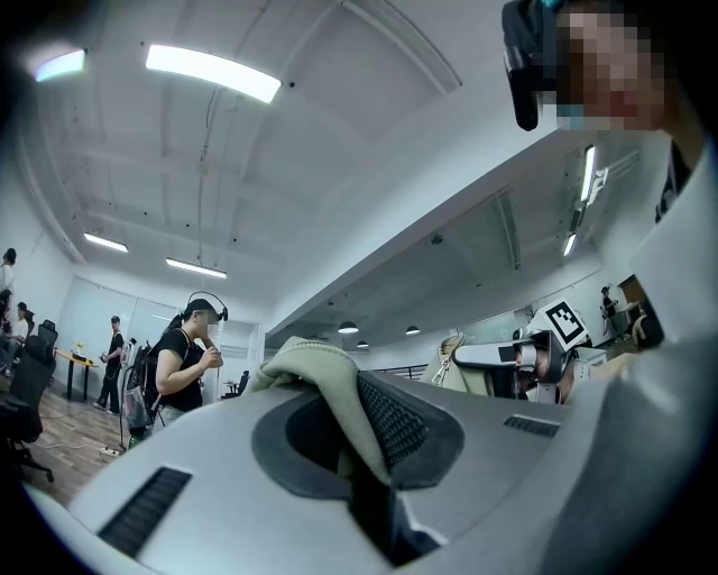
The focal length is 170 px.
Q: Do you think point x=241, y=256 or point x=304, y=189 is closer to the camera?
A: point x=304, y=189
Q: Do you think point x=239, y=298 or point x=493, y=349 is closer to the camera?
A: point x=493, y=349
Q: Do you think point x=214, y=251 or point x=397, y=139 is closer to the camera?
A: point x=397, y=139
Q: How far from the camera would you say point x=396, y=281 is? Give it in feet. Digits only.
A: 13.1
